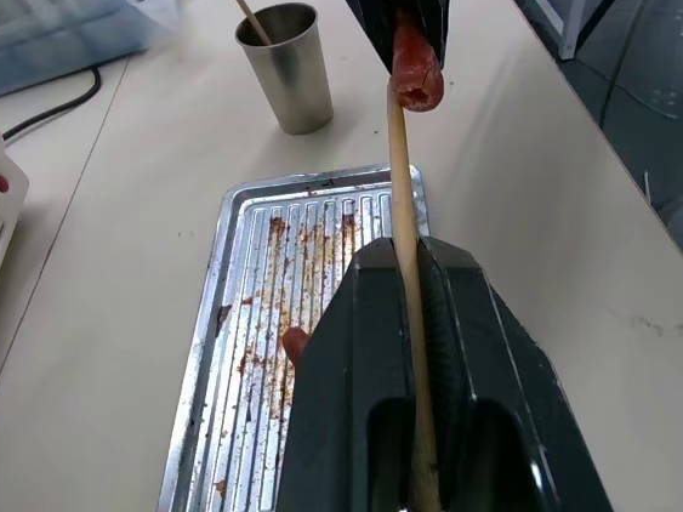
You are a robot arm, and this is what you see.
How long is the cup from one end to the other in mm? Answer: 98
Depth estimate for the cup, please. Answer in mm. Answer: 337
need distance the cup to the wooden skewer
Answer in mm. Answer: 258
